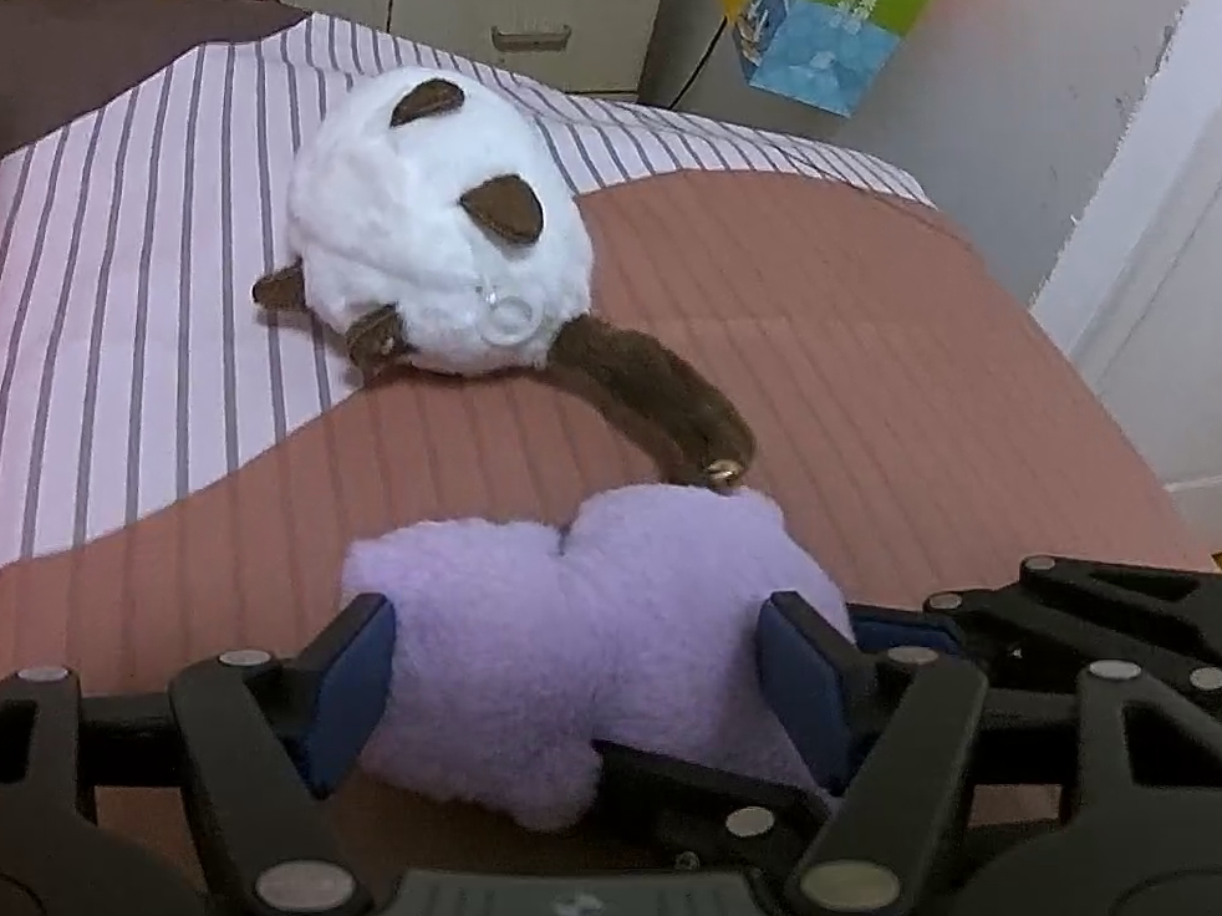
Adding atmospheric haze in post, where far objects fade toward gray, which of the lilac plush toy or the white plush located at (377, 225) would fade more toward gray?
the white plush
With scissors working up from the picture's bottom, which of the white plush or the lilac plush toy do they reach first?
the lilac plush toy
